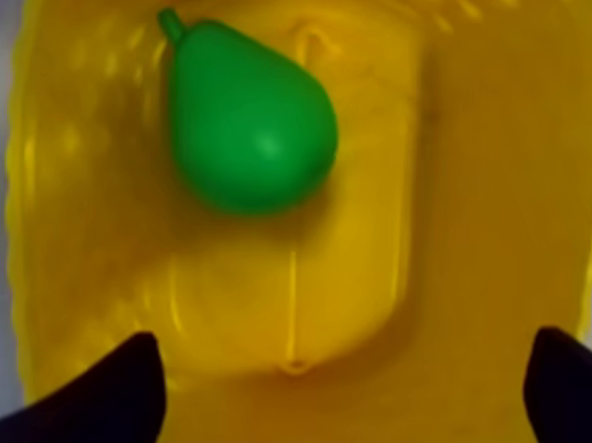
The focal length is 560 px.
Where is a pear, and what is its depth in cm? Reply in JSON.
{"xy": [249, 117], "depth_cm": 18.7}
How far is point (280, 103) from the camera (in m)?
0.190
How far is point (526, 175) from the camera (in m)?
0.199
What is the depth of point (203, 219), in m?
0.252
